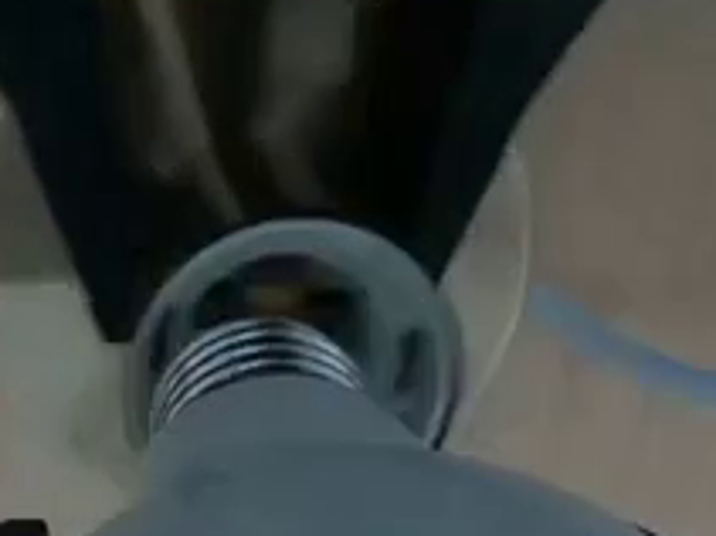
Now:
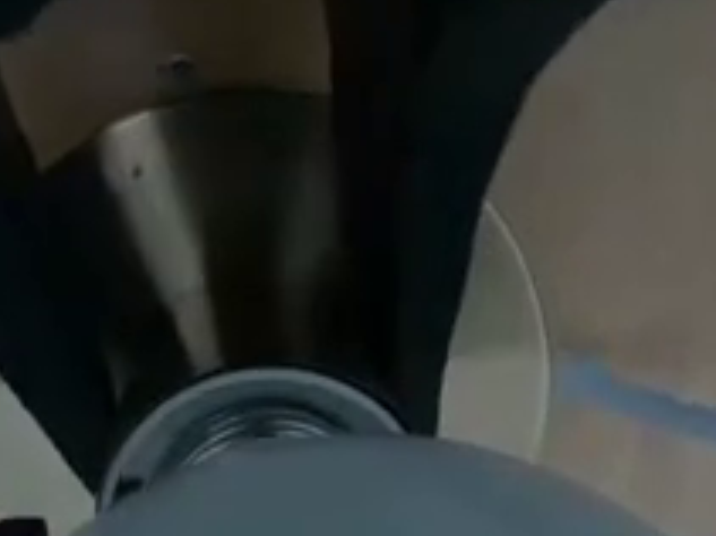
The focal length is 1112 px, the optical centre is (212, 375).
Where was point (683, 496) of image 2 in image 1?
[593, 423]
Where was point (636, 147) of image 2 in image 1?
[624, 94]
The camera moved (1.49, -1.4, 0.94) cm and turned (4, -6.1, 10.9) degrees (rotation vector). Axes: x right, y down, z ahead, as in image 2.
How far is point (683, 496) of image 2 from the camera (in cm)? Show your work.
In image 1: (593, 423)
Lens distortion: small
With the camera's turn undone = (593, 423) rotated by (-4, 6.1, -10.9) degrees = (742, 416)
Shift in y = 416 - 496 = -80 px
Pixels from centre = 416 - 375 = 41 px
Depth = (focal length * move down - pixels from centre * move ahead) / shift = (1112 * (-1.4) - 41 * 0.94) / (-80) = (-1556.8 - 38.54) / (-80) = -1595.34 / (-80) = 19.9 cm
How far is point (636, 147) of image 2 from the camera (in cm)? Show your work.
In image 1: (624, 94)
Lens distortion: small
With the camera's turn undone = (624, 94) rotated by (-4, 6.1, -10.9) degrees = (699, 79)
Shift in y = 79 - 147 = -68 px
Pixels from centre = 79 - 375 = -296 px
Depth = (focal length * move down - pixels from centre * move ahead) / shift = (1112 * (-1.4) - (-296) * 0.94) / (-68) = (-1556.8 - (-278.24)) / (-68) = -1278.56 / (-68) = 18.8 cm
